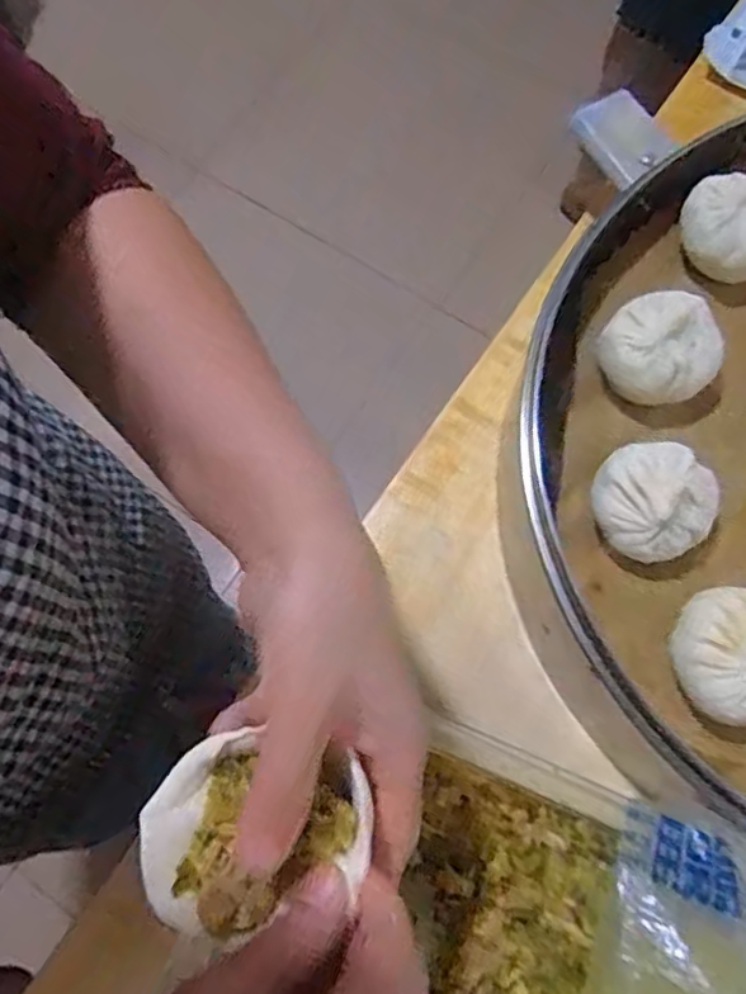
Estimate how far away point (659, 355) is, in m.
0.389
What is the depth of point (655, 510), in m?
0.361
